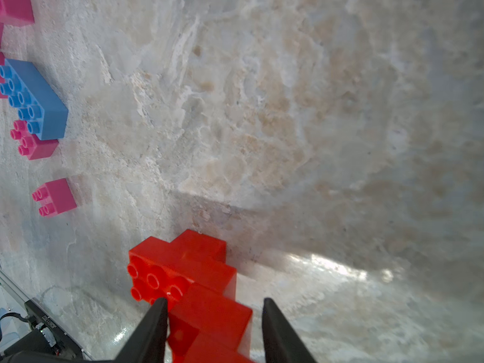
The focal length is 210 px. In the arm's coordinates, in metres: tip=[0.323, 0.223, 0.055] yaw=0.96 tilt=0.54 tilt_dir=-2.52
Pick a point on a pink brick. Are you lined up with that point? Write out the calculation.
Pink brick: pixel (35, 148)
Spot straight below the gripper: (220, 309)
Gap right in the picture ≈ -0.212 m
Gap up in the picture ≈ 0.052 m
Picture right, in the arm's axes = (cos(yaw), sin(yaw)) = (cos(0.96), sin(0.96)) = (0.574, 0.819)
Picture up, in the arm's axes = (-sin(yaw), cos(yaw)) = (-0.819, 0.574)
Move = gap right × picture right + gap up × picture up = -0.212 × (0.574, 0.819) + 0.052 × (-0.819, 0.574) = (-0.164, -0.144) m
Target = tip + move = (0.323, 0.223) + (-0.164, -0.144) = (0.159, 0.079) m
Length of the move = √((-0.164)² + (-0.144)²) = 0.218 m
Lined up (within 0.02 m)? 0.218 ≥ 0.02, so no
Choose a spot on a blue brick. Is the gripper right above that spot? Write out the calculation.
Blue brick: pixel (35, 100)
Spot straight below the gripper: (220, 309)
Gap right in the picture ≈ -0.187 m
Gap up in the picture ≈ 0.090 m
Picture right, in the arm's axes = (cos(yaw), sin(yaw)) = (cos(0.96), sin(0.96)) = (0.574, 0.819)
Picture up, in the arm's axes = (-sin(yaw), cos(yaw)) = (-0.819, 0.574)
Move = gap right × picture right + gap up × picture up = -0.187 × (0.574, 0.819) + 0.090 × (-0.819, 0.574) = (-0.181, -0.101) m
Target = tip + move = (0.323, 0.223) + (-0.181, -0.101) = (0.142, 0.122) m
Length of the move = √((-0.181)² + (-0.101)²) = 0.207 m
Lined up (within 0.02 m)? 0.207 ≥ 0.02, so no
